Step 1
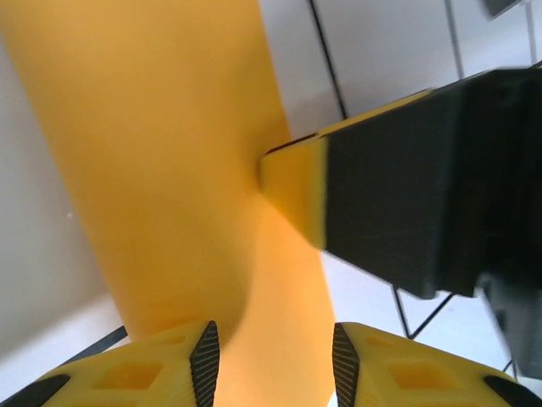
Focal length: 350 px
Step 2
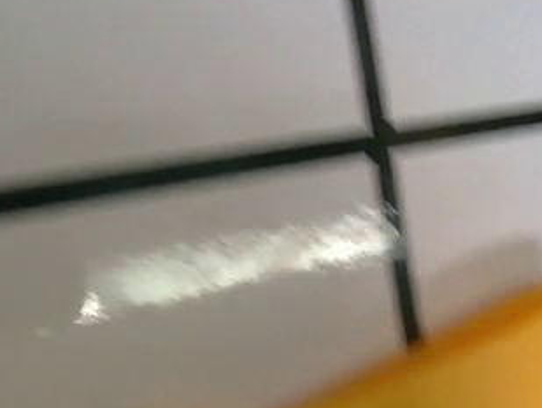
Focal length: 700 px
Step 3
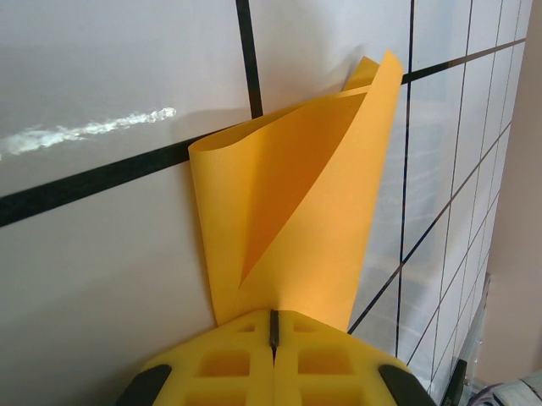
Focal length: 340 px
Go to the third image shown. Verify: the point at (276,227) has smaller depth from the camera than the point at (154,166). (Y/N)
N

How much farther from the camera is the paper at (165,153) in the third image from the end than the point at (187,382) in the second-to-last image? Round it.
2 centimetres

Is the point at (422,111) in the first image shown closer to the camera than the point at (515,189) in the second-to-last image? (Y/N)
Y

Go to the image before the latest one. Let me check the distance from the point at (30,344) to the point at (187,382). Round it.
Around 2 centimetres

